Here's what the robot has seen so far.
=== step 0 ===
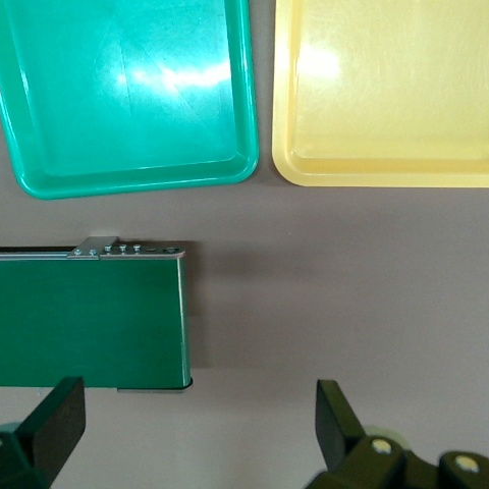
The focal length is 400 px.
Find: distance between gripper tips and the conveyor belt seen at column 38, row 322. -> Around 30.8 cm.
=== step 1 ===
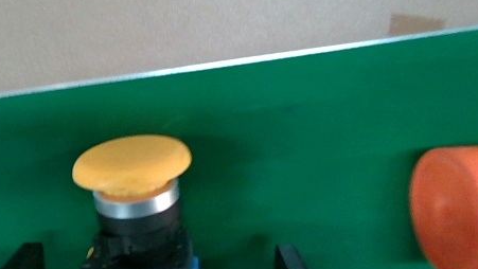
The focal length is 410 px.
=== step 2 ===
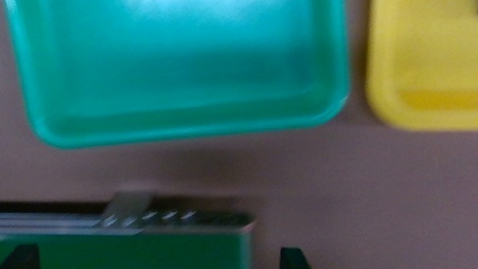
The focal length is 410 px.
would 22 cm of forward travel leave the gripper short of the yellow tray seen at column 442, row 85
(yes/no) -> No.
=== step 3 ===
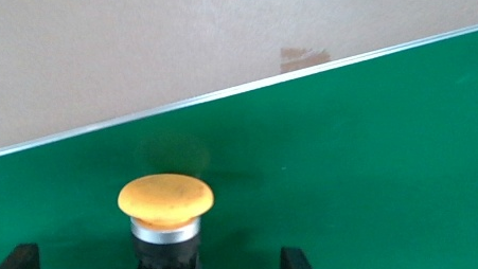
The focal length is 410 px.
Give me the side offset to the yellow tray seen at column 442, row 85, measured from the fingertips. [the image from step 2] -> 20.9 cm right.
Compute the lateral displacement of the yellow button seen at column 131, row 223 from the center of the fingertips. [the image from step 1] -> 0.9 cm left.
